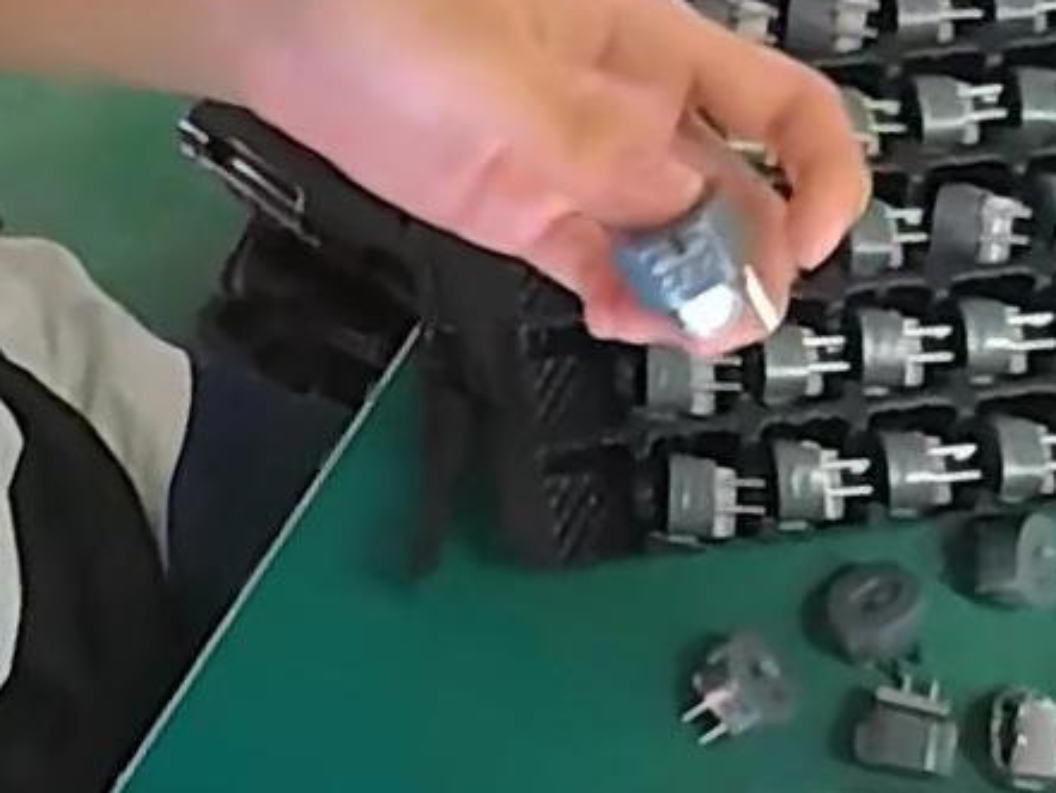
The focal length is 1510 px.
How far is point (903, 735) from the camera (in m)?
0.429
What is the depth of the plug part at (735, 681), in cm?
43.6
